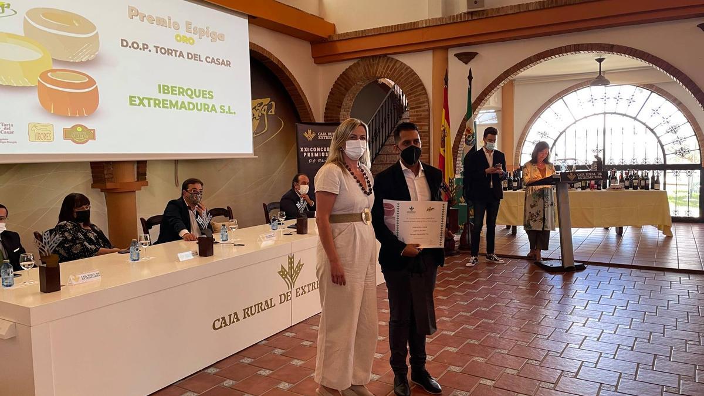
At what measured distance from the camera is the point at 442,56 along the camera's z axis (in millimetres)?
7438

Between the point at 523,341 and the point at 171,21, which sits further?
the point at 171,21

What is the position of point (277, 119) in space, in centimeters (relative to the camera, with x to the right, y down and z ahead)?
(-123, -130, 828)

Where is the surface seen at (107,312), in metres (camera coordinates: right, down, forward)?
(-1.29, 0.61, 2.66)

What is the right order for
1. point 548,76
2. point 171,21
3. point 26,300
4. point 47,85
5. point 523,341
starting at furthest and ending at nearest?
point 548,76 → point 171,21 → point 47,85 → point 523,341 → point 26,300

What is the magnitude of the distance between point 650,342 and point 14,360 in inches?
155

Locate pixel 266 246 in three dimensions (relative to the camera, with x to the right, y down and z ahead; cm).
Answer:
(-65, 37, 383)

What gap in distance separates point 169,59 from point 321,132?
2.70 m

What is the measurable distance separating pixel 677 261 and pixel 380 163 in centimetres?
534

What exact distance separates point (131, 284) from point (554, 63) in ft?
31.2

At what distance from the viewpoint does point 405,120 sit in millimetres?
10844

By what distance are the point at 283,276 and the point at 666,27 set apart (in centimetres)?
550

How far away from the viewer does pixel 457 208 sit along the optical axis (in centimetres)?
729

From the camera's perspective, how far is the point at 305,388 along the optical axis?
299 centimetres

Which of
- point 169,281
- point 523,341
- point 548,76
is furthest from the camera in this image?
point 548,76

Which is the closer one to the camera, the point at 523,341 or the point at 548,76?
the point at 523,341

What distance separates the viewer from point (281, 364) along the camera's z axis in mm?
3346

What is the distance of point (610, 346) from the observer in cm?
352

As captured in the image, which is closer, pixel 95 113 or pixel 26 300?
pixel 26 300

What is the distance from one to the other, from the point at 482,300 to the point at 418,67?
4180 mm

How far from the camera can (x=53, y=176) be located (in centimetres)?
543

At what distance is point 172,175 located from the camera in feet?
22.1

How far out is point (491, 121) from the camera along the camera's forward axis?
13.4 m
